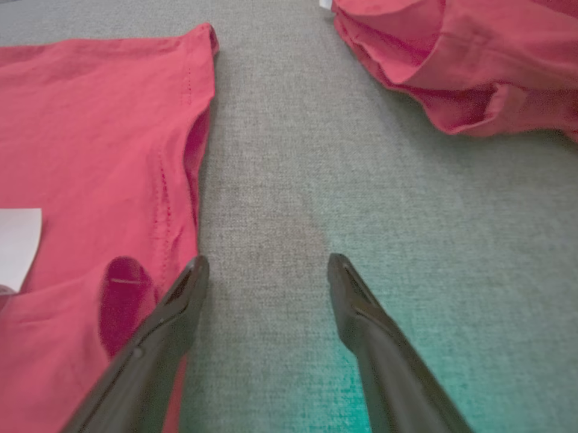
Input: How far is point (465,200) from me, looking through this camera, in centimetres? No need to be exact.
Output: About 13 cm
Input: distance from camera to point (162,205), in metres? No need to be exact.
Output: About 0.11 m
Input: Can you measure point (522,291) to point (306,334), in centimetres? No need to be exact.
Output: About 8 cm
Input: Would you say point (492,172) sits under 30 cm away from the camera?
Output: Yes
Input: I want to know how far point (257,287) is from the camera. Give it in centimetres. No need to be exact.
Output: About 10 cm
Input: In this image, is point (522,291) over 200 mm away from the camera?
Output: No
